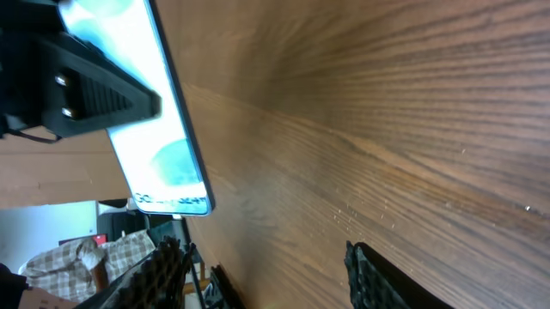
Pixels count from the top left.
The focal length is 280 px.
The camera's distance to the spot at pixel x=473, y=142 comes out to 192 millimeters.
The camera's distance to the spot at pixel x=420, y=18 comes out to 220 millimeters.
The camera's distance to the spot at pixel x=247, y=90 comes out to 470 millimeters.
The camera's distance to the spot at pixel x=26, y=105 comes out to 183 millimeters.
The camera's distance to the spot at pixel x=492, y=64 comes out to 181 millimeters.
